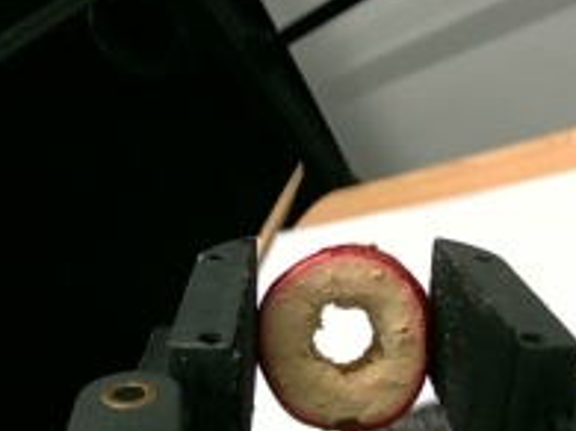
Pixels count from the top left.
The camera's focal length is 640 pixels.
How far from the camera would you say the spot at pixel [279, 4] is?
Looking through the camera, the spot at pixel [279, 4] is about 1.75 meters away.
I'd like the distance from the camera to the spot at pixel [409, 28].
Along the camera's viewing axis, the spot at pixel [409, 28] is 1.64 meters out.
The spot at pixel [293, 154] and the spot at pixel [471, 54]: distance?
From the spot at pixel [293, 154] to the spot at pixel [471, 54] it is 0.50 meters.
